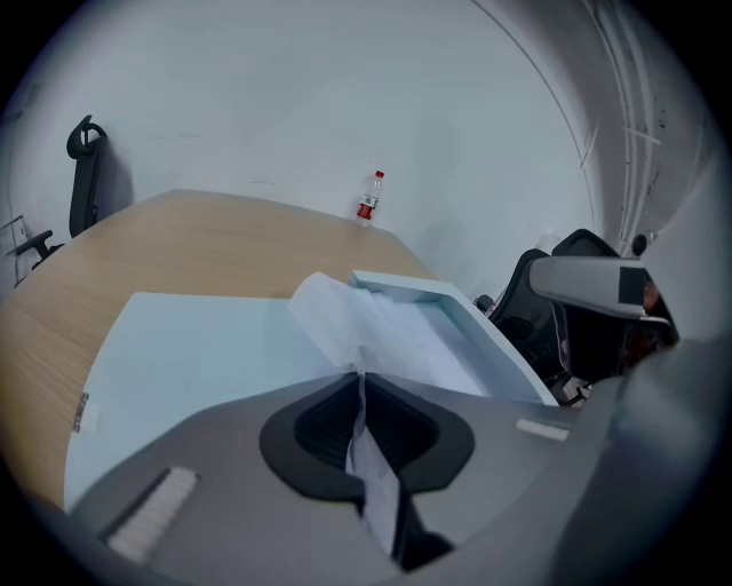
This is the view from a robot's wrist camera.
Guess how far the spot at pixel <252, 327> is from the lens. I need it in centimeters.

Approximately 17.8 cm.

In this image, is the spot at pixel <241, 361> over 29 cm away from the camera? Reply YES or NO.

NO.

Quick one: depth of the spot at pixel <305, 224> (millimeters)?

I'd say 507 mm.

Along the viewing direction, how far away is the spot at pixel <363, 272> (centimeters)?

It's roughly 24.0 cm from the lens.

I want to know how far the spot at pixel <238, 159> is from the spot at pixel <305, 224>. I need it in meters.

My estimate is 0.406 m.

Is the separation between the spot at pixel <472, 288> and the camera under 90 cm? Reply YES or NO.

NO.

